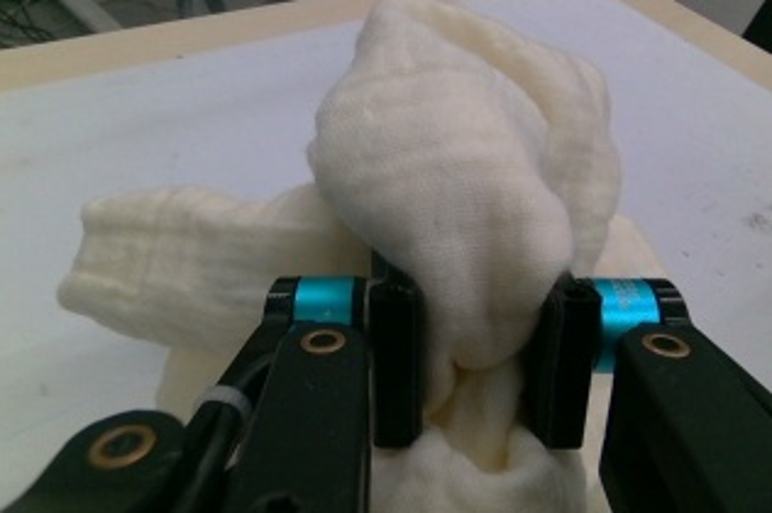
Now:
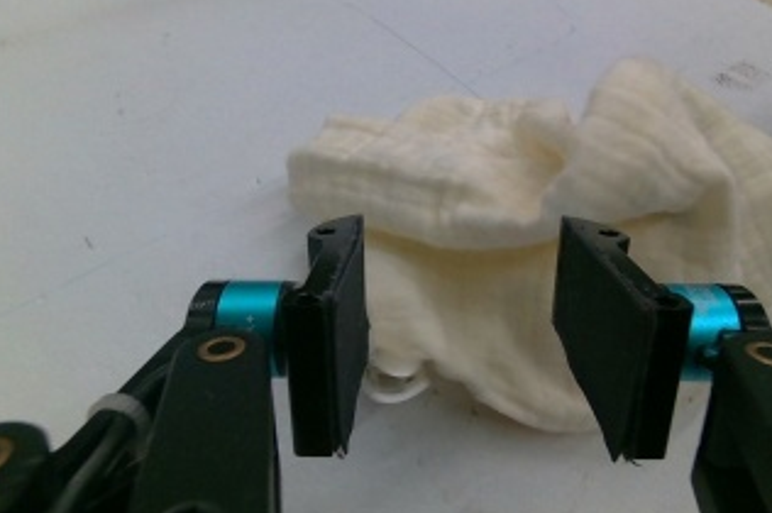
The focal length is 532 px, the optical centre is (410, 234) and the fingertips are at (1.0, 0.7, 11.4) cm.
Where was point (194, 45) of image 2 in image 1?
[199, 167]
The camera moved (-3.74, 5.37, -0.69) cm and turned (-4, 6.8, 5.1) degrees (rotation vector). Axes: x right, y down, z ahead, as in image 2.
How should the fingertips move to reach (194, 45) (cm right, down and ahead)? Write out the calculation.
Same point in image 1: (199, 167)
Lens distortion: small
With the camera's turn undone = (199, 167) rotated by (4, -6.8, -5.1) degrees = (112, 147)
Parallax in y = 147 - 45 = 102 px
Pixels from centre = 147 - 234 = -87 px
Depth = (focal length * move down - pixels from centre * move ahead) / parallax = (532 * 5.37 - (-87) * (-0.69)) / 102 = (2856.84 - 60.03) / 102 = 2796.81 / 102 = 27.4 cm
Right of the camera ~ -11.3 cm
Down from the camera ~ -9.9 cm
From the fingertips = (right, down, depth) - fingertips = (-11.3, -9.9, 27.4) - (1.0, 0.7, 11.4) = (-12.3, -10.6, 16.0) cm
Between the fingers? no
